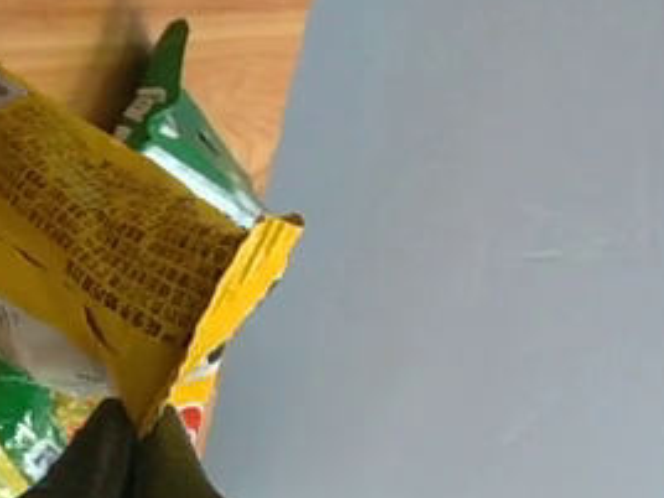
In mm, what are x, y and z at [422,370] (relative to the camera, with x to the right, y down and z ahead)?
(42, 59, 477)

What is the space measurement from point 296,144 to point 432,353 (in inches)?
4.68

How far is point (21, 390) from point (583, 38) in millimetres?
276

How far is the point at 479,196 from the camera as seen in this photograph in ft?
1.458

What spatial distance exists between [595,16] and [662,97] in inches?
1.66

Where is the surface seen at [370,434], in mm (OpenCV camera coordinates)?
(19, 95, 496)

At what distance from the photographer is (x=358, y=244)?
468 mm

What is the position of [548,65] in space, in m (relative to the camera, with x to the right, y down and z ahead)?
(0.088, -0.075, 0.421)

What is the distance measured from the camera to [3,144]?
0.559 feet

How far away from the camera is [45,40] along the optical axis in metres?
0.233

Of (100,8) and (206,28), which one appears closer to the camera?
(100,8)

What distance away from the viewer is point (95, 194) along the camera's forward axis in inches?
6.09

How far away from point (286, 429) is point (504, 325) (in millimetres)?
129

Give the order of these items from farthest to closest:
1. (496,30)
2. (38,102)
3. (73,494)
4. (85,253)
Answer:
(496,30)
(38,102)
(85,253)
(73,494)

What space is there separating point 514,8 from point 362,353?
174 millimetres

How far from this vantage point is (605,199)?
429 mm

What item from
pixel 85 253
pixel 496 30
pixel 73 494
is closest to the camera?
pixel 73 494

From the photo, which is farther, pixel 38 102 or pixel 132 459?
pixel 38 102

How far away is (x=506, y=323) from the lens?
458 mm

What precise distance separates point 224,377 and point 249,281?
14.93 inches

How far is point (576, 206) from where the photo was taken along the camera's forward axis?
43.4cm

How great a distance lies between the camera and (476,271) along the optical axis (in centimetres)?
45.5
